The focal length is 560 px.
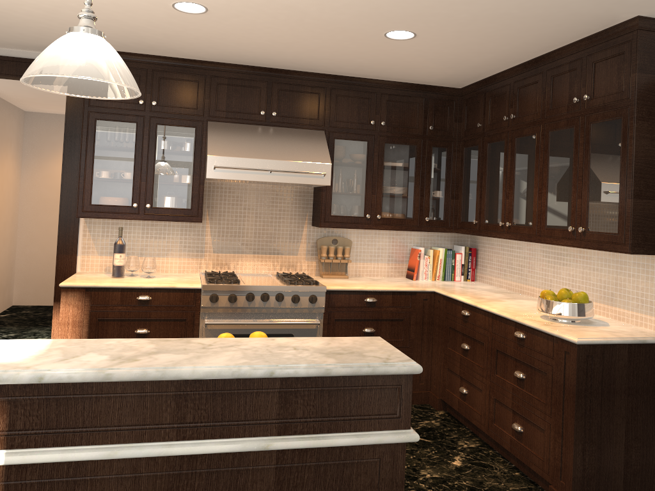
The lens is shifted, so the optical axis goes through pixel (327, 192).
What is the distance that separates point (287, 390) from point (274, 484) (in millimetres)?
244

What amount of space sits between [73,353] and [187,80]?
10.4ft

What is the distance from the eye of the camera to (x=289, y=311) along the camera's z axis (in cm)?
416

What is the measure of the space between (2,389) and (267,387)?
2.02 feet

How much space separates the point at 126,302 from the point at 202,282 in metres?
0.53

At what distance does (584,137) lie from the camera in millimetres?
3344

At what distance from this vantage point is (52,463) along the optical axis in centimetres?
133

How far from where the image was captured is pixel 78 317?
3.84 m

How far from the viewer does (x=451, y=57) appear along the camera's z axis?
393cm

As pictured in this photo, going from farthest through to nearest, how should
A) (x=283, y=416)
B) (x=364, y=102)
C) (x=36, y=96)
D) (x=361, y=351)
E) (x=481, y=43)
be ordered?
(x=36, y=96) → (x=364, y=102) → (x=481, y=43) → (x=361, y=351) → (x=283, y=416)

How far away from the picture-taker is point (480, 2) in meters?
2.89

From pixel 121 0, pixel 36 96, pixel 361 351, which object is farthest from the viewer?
pixel 36 96

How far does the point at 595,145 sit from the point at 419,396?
7.72 feet

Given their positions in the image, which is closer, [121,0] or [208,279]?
[121,0]

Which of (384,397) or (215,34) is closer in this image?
(384,397)

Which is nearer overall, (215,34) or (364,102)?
(215,34)

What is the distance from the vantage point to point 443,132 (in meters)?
4.86

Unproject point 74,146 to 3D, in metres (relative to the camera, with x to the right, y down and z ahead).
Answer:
(-1.98, -0.36, 4.42)

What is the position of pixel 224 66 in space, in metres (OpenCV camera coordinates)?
(-0.80, -0.98, 4.41)

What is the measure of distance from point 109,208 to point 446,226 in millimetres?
2731

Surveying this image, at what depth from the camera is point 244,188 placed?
473 cm

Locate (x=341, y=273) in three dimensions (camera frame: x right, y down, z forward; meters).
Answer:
(0.12, 0.71, 4.87)

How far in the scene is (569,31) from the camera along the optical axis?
3259mm
